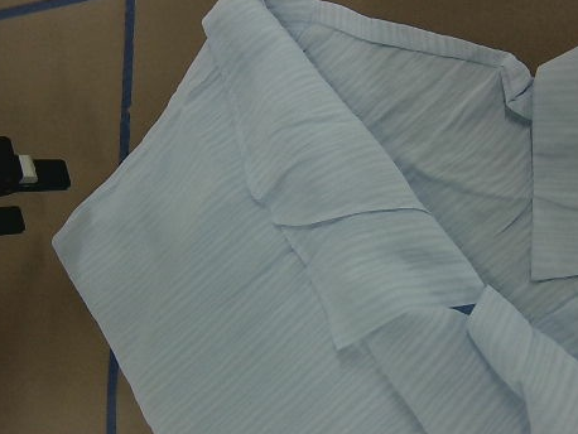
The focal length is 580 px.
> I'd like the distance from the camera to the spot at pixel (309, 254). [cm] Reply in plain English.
Measured from the camera, the spot at pixel (309, 254) is 38.1 cm away.
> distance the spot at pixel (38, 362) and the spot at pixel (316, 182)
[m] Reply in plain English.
The Euclidean distance from the spot at pixel (38, 362) to the spot at pixel (316, 182) measures 0.284 m.
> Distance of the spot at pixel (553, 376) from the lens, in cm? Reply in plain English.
The spot at pixel (553, 376) lies at roughly 29.4 cm from the camera.
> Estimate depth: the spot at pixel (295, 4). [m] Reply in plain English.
The spot at pixel (295, 4) sits 0.393 m from the camera.
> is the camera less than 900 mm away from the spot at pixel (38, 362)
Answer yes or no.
yes
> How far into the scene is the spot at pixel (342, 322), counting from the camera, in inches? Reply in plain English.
From where the picture was taken, the spot at pixel (342, 322) is about 14.5 in away.
